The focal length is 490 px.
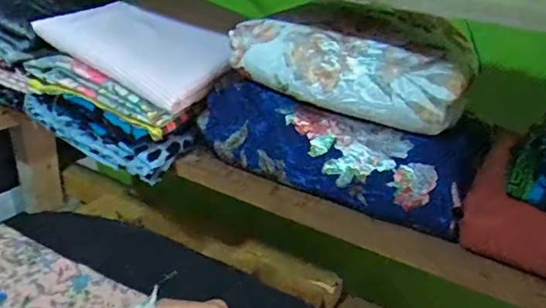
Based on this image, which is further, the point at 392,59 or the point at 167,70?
the point at 167,70

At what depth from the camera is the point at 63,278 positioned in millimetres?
652

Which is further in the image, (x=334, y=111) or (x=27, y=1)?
(x=27, y=1)

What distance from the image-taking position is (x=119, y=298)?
615mm

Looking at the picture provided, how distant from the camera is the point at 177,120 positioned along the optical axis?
1.827 ft

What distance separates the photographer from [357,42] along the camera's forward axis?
463 mm

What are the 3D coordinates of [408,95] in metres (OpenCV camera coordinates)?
(0.122, -0.052, 0.437)

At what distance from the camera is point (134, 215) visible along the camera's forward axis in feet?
2.663

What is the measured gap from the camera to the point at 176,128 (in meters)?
0.557

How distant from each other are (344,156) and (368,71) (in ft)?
0.277

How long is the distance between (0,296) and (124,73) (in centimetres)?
33.2

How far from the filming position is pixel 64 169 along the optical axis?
89.2cm

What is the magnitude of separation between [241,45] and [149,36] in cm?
14.4

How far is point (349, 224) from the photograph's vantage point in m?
0.479

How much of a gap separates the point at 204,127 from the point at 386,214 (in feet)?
0.701

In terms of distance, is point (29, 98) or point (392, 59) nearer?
point (392, 59)

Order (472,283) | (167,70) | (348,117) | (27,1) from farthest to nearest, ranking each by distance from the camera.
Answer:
(27,1) → (167,70) → (348,117) → (472,283)

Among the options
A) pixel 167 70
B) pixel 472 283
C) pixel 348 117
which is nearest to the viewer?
pixel 472 283

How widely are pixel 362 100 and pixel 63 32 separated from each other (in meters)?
0.357

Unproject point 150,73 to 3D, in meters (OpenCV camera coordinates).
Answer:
(-0.137, -0.090, 0.545)

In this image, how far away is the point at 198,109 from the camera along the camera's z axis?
0.568 metres

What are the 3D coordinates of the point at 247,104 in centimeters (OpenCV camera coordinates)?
(-2.7, -5.2, 51.8)

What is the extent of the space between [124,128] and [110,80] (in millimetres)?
55
